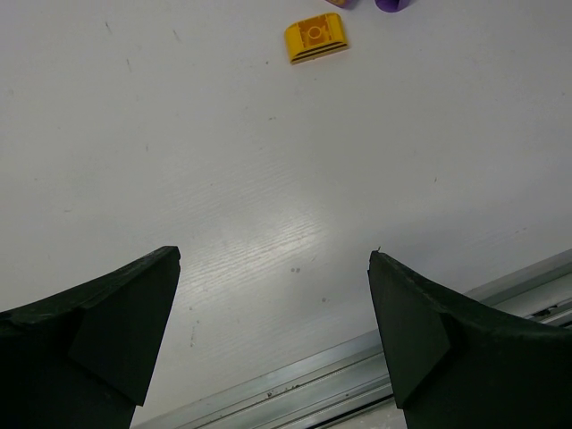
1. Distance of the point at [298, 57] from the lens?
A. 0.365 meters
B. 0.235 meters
A.
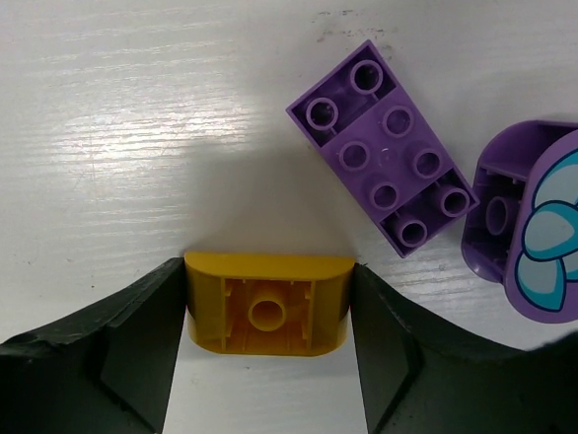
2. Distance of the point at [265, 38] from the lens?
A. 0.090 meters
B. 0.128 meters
B.
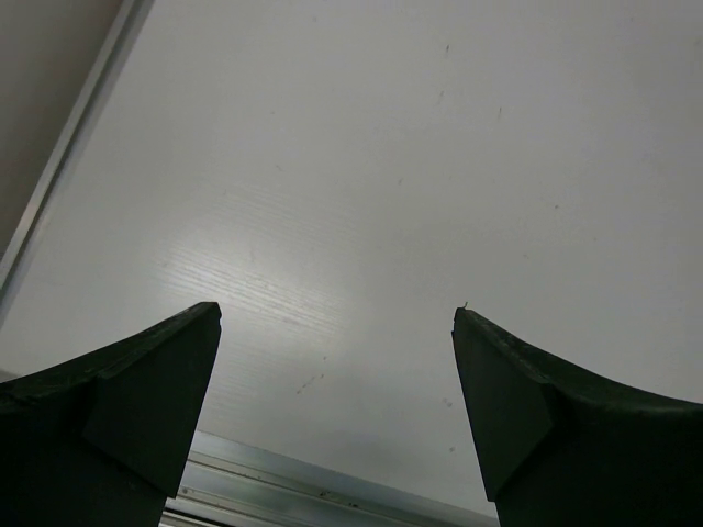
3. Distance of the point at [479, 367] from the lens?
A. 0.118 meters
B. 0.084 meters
A.
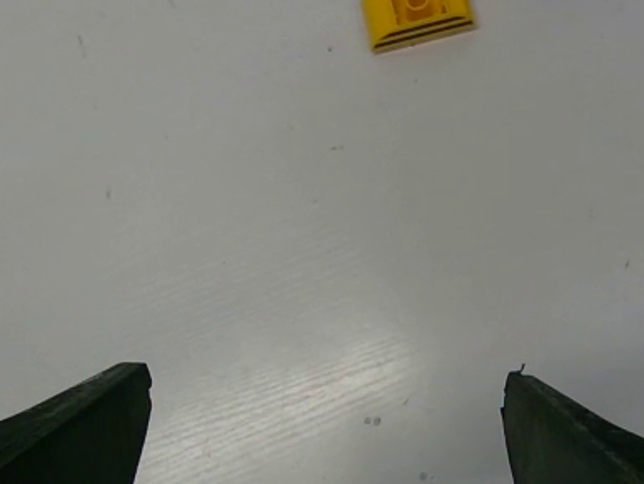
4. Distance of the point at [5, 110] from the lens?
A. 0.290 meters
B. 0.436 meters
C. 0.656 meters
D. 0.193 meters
B.
